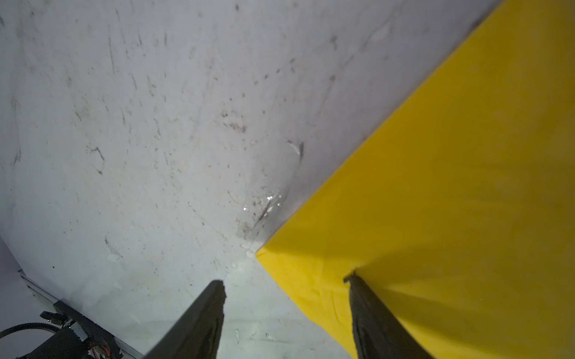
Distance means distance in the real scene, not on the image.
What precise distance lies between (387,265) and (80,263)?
35.9 centimetres

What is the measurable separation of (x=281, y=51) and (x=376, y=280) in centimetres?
9.5

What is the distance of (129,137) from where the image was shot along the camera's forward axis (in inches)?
4.93

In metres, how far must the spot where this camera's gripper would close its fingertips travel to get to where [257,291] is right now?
0.042

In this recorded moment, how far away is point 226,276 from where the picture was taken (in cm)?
13.5

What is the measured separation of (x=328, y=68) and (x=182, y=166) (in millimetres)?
91

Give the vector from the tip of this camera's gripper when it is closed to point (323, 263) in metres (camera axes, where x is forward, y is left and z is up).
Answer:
(0.002, -0.020, 0.011)

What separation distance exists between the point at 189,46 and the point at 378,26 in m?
0.075

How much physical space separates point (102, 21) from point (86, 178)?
0.406 feet

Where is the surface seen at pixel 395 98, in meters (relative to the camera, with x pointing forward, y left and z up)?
(0.065, -0.036, 0.023)

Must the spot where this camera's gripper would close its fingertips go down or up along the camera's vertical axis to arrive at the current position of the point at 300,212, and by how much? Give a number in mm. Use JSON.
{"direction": "up", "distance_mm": 34}

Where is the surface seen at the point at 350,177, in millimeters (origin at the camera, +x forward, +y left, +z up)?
(78, -26, -2)

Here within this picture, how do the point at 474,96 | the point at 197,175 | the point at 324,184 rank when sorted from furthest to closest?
1. the point at 197,175
2. the point at 324,184
3. the point at 474,96

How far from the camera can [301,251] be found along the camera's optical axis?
0.327 feet

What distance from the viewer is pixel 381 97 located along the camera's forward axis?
6.6 cm

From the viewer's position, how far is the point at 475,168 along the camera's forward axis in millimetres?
61

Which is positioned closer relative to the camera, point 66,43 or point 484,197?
point 484,197

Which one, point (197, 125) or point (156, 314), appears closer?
point (197, 125)

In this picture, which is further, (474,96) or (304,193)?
(304,193)

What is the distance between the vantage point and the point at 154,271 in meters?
0.174

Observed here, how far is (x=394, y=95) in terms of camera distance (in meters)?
0.064

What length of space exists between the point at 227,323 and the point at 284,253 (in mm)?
97

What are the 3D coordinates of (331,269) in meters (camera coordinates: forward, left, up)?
(0.095, -0.023, -0.042)

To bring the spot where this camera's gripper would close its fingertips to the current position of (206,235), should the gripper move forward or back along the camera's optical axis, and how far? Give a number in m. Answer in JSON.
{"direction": "forward", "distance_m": 0.034}

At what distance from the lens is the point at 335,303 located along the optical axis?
10.3cm

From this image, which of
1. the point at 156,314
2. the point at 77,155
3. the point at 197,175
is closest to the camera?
the point at 197,175

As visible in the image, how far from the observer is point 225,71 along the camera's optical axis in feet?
0.279
